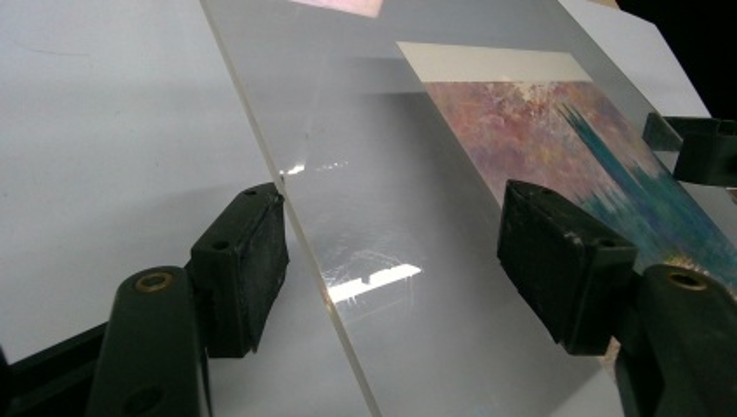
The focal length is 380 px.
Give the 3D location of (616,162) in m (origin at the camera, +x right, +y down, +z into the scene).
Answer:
(0.112, -0.021, 0.170)

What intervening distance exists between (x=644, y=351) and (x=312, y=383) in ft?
0.281

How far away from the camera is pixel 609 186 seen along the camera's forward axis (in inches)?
6.14

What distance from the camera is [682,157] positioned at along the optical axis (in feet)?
0.581

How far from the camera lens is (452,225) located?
0.162 metres

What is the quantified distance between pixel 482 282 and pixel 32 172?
0.498 ft

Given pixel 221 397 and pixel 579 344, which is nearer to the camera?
pixel 579 344

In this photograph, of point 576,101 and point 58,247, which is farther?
point 576,101

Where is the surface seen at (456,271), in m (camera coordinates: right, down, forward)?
(0.035, 0.025, 0.151)

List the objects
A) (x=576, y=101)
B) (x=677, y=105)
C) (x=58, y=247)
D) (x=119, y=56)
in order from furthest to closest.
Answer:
(x=677, y=105) → (x=576, y=101) → (x=119, y=56) → (x=58, y=247)

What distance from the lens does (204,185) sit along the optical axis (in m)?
0.118

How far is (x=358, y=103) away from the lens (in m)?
0.162

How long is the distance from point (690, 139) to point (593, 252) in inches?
6.09

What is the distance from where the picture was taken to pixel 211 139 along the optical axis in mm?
124

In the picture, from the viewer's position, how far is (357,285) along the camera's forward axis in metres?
0.131

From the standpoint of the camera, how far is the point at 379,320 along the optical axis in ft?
0.427

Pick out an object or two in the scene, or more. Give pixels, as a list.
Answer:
- clear panel (383,278)
